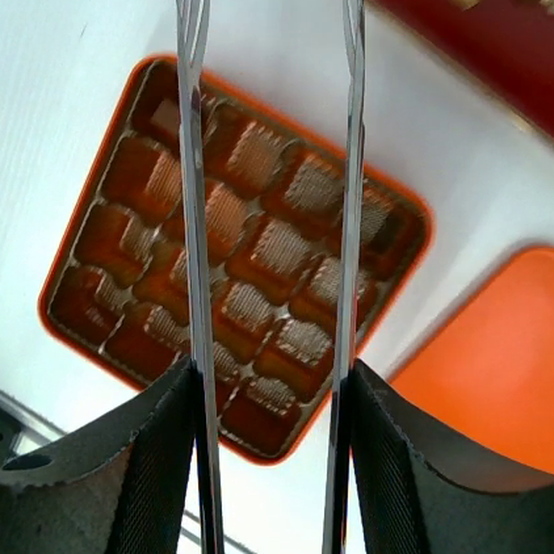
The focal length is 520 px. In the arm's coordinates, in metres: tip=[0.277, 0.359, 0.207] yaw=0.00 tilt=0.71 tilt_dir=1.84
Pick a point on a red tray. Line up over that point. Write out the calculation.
Red tray: at (552, 66)
Spot straight below the gripper: (338, 281)
Offset right in the image ≈ 0.111 m
Offset up in the image ≈ 0.122 m
Image right, in the arm's axes = (cos(yaw), sin(yaw)) = (cos(0.00), sin(0.00)) = (1.000, 0.000)
Image up, in the arm's axes = (-sin(yaw), cos(yaw)) = (0.000, 1.000)
Move = offset right × image right + offset up × image up = 0.111 × (1.000, 0.000) + 0.122 × (0.000, 1.000) = (0.111, 0.122) m
New position = tip + move = (0.277, 0.359) + (0.111, 0.122) = (0.388, 0.481) m
Distance to move = √(0.111² + 0.122²) = 0.165 m
Lined up already (within 0.02 m)? 0.165 ≥ 0.02, so no
